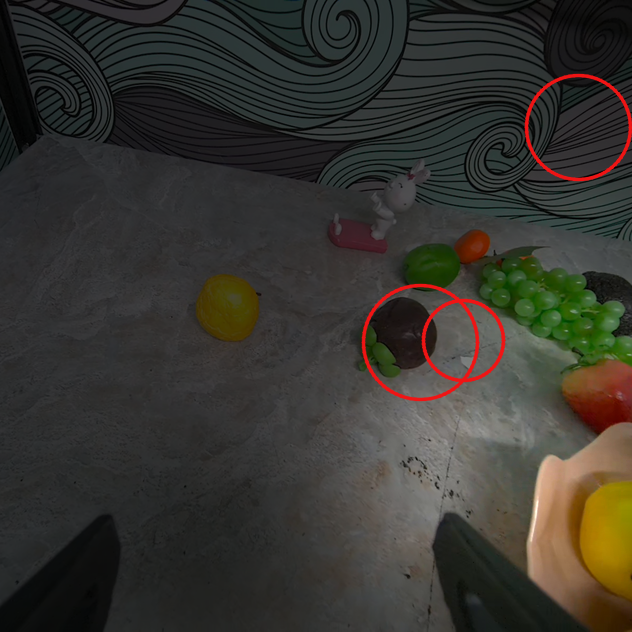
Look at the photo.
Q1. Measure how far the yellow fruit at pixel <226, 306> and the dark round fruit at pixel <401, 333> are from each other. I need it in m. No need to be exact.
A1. Approximately 0.15 m

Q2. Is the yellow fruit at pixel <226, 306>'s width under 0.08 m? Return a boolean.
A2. True

